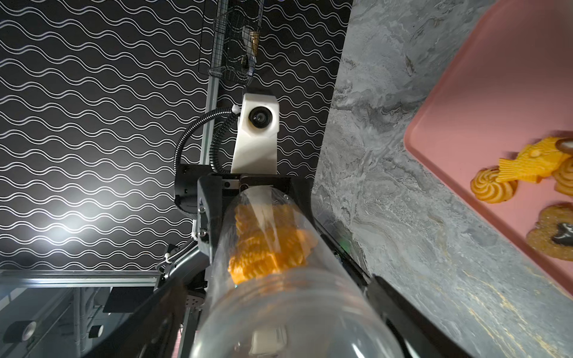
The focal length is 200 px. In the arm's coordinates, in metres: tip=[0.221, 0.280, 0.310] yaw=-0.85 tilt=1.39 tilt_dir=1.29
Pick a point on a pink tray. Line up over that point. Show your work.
Pink tray: pixel (500, 100)
Going straight down, the gripper lands: right of the picture
Gap right in the picture ≈ 0.023 m, after correcting for the viewing angle (in raw pixels, the point is left of the landing spot)
Gap up in the picture ≈ 0.203 m
Picture right, in the arm's axes = (cos(yaw), sin(yaw)) = (cos(-0.85), sin(-0.85)) = (0.660, -0.751)
Picture up, in the arm's axes = (-sin(yaw), cos(yaw)) = (0.751, 0.660)
Move = gap right · picture right + gap up · picture up = 0.023 · (0.660, -0.751) + 0.203 · (0.751, 0.660) = (0.168, 0.117) m
Target = tip + move = (0.221, 0.280) + (0.168, 0.117) = (0.389, 0.397) m
Length of the move = √(0.168² + 0.117²) = 0.205 m
Lined up already (within 0.02 m)? 0.205 ≥ 0.02, so no
